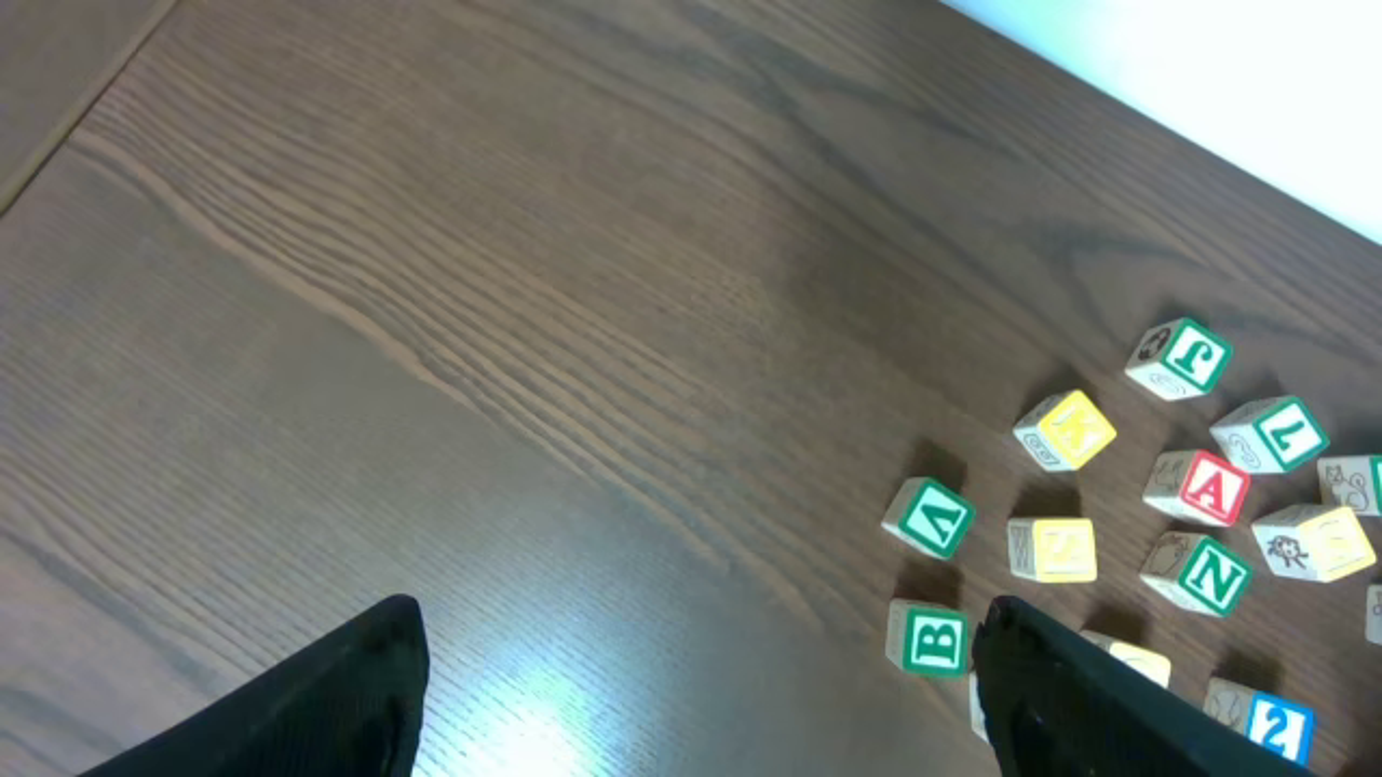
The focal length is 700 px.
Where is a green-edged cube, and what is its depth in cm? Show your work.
Pixel: (929, 519)
Endpoints: (897, 496), (961, 537)
Size in pixels = √((961 − 897)² + (537 − 496)²) = 76 px
True size ≈ 3.6 cm
Depth = focal length × true size ÷ size in pixels = 700 × 3.6 ÷ 76 = 33.2 cm
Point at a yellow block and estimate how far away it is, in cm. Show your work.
Pixel: (1076, 428)
Endpoints: (1057, 407), (1097, 453)
Size in pixels = √((1097 − 1057)² + (453 − 407)²) = 61 px
True size ≈ 3.0 cm
Depth = focal length × true size ÷ size in pixels = 700 × 3.0 ÷ 61 = 34.4 cm
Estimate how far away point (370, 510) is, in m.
0.375
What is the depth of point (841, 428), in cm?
38.2
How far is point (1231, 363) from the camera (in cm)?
38.7
